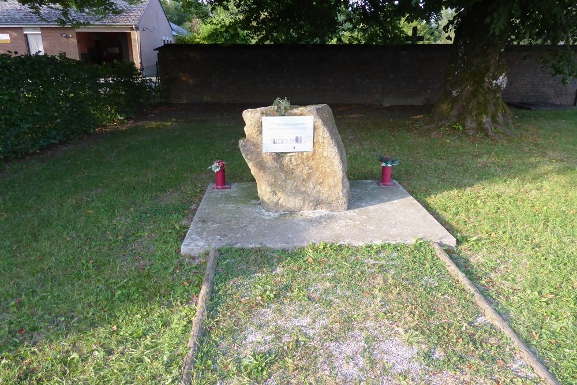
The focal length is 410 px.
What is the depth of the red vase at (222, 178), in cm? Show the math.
Opposite edges: (222, 168), (222, 189)
Physical size ≈ 30.6 cm
Apparent size = 189 − 168 = 21 px
Distance from the camera = focal length × physical size ÷ apparent size = 410 × 30.6 ÷ 21 = 597.4 cm
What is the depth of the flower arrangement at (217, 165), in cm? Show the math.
Opposite edges: (208, 169), (224, 162)
Physical size ≈ 26.1 cm
Apparent size = √((224 − 208)² + (169 − 162)²) = 17 px
Distance from the camera = focal length × physical size ÷ apparent size = 410 × 26.1 ÷ 17 = 629.5 cm
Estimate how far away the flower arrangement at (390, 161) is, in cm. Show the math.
Opposite edges: (379, 160), (399, 162)
Physical size ≈ 30.8 cm
Apparent size = √((399 − 379)² + (162 − 160)²) = 20 px
Distance from the camera = focal length × physical size ÷ apparent size = 410 × 30.8 ÷ 20 = 631.4 cm
